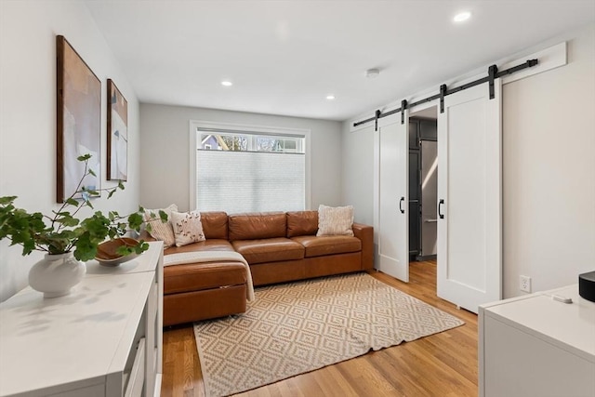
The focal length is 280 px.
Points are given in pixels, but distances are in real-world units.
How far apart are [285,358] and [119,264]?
53.0 inches

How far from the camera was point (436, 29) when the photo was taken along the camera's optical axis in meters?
2.03

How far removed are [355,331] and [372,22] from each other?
7.85ft

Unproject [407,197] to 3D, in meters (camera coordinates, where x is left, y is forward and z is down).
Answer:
(-1.39, 3.52, -0.01)

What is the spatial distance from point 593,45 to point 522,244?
1.52 metres

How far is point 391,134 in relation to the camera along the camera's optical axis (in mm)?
3729

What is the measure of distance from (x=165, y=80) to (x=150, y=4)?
1357 millimetres

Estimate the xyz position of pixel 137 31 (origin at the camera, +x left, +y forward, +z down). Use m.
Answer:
(1.19, 2.06, -1.24)

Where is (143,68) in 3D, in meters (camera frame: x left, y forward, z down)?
(1.49, 2.71, -1.26)

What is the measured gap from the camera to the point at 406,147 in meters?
3.48

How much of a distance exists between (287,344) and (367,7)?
8.03 feet

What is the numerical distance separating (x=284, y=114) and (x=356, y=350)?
11.6 feet

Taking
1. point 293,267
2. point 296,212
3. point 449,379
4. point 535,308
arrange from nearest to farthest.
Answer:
point 535,308, point 449,379, point 293,267, point 296,212

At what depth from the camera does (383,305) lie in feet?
9.41

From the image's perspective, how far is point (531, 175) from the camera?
230 cm

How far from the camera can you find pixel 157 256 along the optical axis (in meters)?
1.43

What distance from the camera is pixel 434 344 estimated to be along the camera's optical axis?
2178 mm

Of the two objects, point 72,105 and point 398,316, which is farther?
point 398,316

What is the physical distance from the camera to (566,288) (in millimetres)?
1287

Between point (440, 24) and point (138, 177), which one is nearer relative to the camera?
point (440, 24)

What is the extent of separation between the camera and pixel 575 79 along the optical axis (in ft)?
6.64

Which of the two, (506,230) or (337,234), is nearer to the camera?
(506,230)

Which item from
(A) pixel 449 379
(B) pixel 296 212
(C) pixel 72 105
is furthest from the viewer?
(B) pixel 296 212
